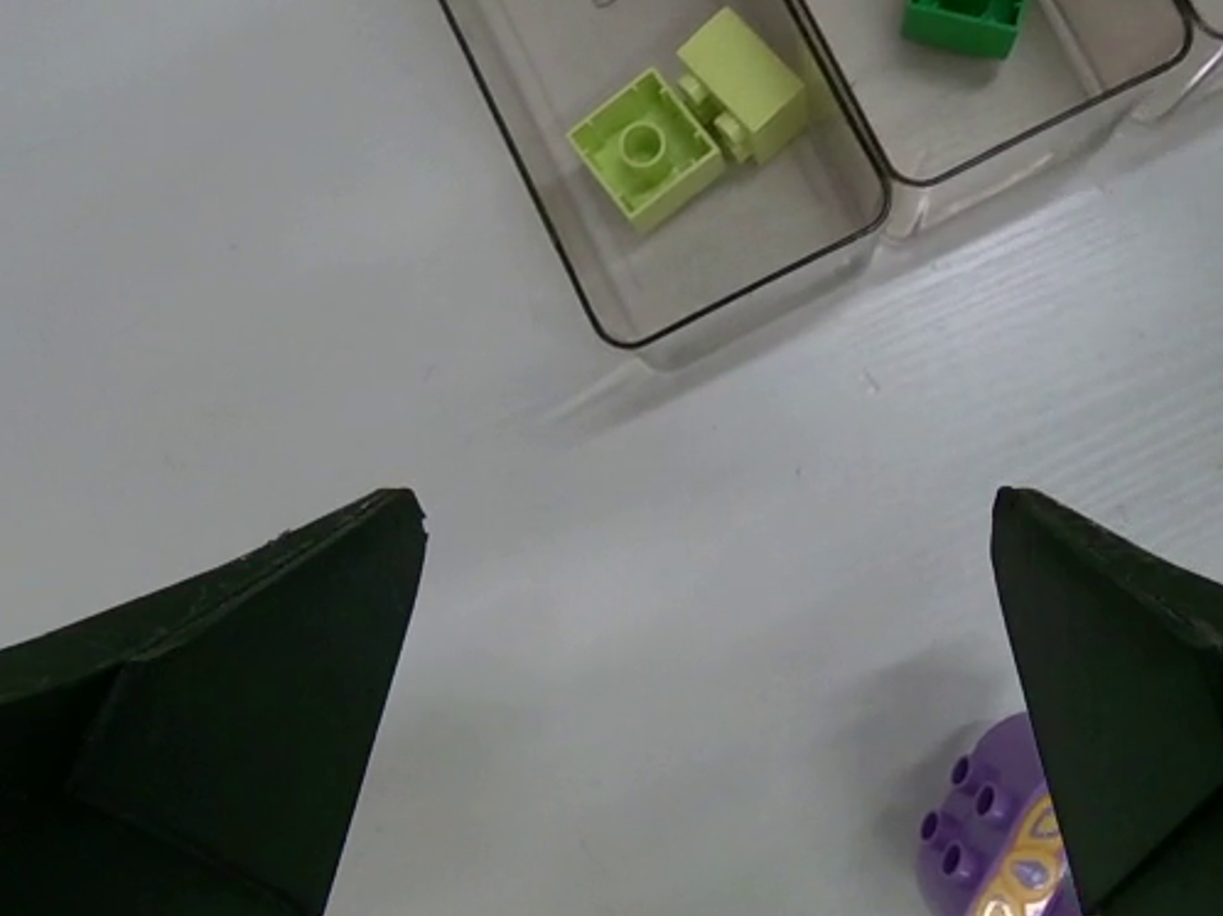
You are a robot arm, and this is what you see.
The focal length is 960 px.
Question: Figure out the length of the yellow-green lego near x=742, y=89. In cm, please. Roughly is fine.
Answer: About 4 cm

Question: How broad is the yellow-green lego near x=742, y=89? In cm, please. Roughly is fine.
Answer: About 3 cm

